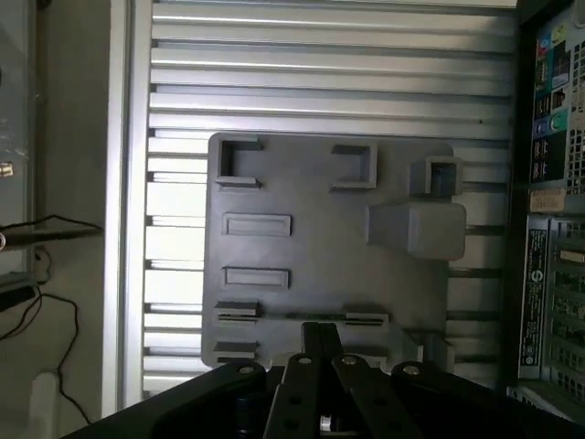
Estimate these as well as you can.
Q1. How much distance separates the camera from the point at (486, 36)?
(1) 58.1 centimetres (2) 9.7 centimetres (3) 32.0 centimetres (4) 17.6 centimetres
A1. 3

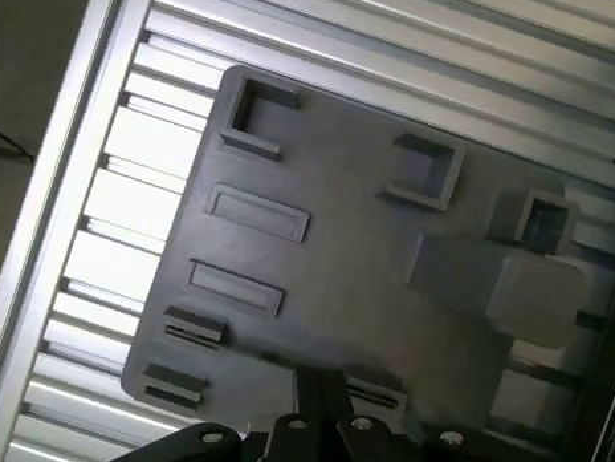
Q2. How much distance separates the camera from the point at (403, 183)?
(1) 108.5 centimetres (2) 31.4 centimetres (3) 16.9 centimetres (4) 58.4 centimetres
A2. 2

